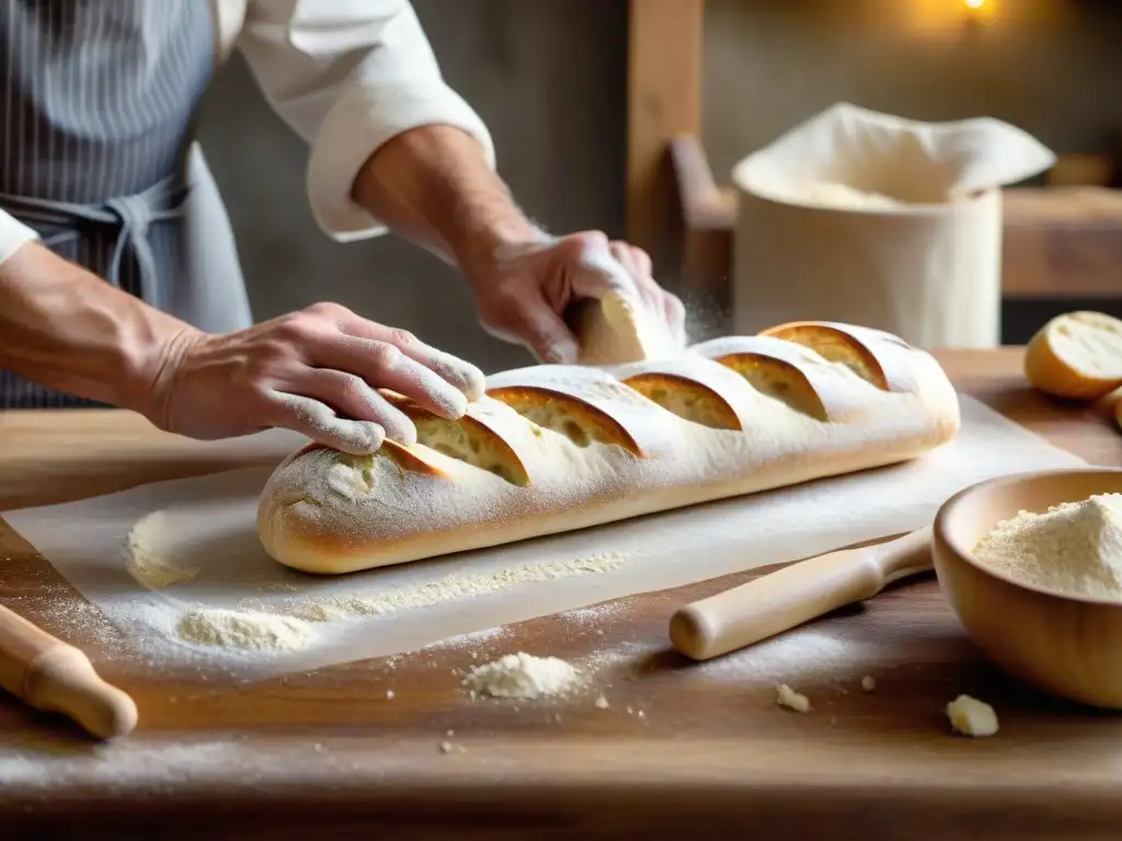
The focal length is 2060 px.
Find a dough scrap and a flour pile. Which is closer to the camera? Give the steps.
Dough scrap: at (619, 332), depth: about 131.6 cm
Flour pile: at (244, 631), depth: about 104.1 cm
Compare the depths: 104.1 < 131.6
Closer to the camera: flour pile
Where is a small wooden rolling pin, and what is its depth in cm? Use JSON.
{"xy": [796, 596], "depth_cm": 104.3}
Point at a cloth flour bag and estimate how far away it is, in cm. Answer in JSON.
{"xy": [879, 225], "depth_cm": 169.7}
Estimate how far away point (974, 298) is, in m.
1.748
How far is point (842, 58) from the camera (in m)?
2.294
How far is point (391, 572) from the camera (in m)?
1.124
